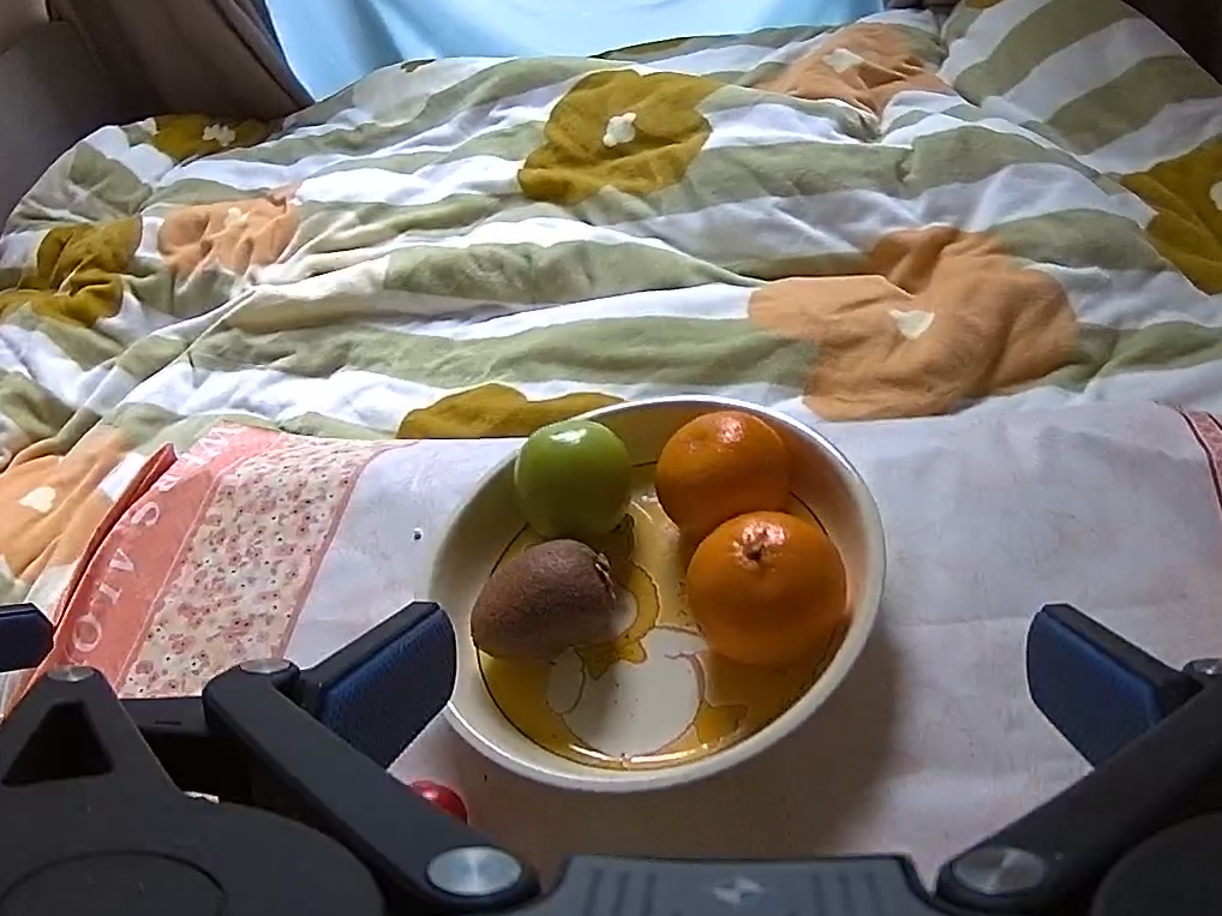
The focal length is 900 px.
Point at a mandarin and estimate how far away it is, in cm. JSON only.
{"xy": [764, 580], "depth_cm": 32.3}
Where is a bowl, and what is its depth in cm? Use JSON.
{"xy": [644, 710], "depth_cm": 34.4}
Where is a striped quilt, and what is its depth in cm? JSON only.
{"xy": [1004, 201], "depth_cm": 82.3}
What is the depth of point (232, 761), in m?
0.076
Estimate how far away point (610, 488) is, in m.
0.393
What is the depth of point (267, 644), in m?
0.402
